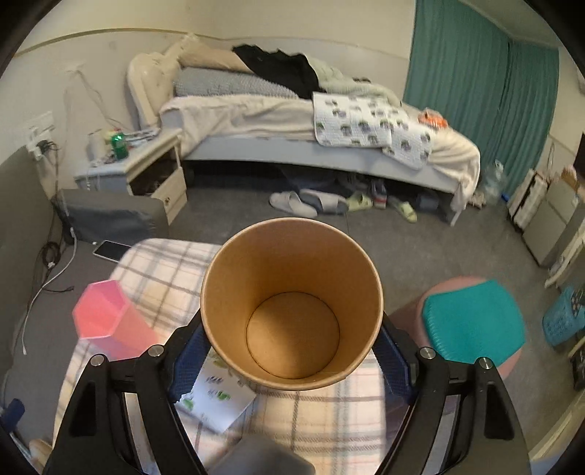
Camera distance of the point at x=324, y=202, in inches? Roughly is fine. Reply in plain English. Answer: From the lens, the point at x=324, y=202 is about 48 inches away.
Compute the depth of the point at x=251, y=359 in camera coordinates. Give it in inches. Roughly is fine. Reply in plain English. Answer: From the lens, the point at x=251, y=359 is about 5 inches away.
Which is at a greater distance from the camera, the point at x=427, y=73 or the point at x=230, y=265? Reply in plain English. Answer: Between the point at x=230, y=265 and the point at x=427, y=73, the one that lies farther from the camera is the point at x=427, y=73.
